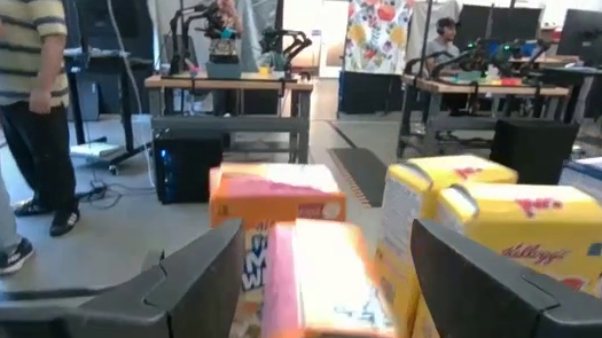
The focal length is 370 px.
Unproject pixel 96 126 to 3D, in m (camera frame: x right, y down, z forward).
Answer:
(-2.236, -0.465, 4.037)

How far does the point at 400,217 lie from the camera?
230 mm

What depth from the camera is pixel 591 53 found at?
378.8cm

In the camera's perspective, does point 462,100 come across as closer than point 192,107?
No

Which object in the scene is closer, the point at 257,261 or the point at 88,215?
the point at 257,261

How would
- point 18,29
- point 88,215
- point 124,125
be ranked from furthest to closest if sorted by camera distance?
point 124,125 → point 88,215 → point 18,29

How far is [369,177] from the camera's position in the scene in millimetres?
3454

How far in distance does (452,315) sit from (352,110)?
5736 millimetres

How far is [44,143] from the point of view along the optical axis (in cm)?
205.4

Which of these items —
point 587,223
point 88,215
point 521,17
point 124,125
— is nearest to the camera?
point 587,223

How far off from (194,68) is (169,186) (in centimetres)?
102.4

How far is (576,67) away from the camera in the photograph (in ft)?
12.07

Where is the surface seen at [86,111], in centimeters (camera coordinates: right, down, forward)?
(-229.1, -61.3, 393.4)

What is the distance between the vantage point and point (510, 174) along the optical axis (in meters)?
0.23

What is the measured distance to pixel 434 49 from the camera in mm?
3805

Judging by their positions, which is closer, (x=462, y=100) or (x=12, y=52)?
(x=12, y=52)

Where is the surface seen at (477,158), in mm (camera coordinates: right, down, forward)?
(119, -7, 251)

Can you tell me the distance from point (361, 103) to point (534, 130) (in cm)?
274.5

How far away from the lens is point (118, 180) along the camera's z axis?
312.8cm

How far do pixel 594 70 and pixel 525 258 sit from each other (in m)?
4.52

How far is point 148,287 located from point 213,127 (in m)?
2.88

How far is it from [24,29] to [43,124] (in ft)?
1.66

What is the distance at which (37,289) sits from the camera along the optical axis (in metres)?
1.81
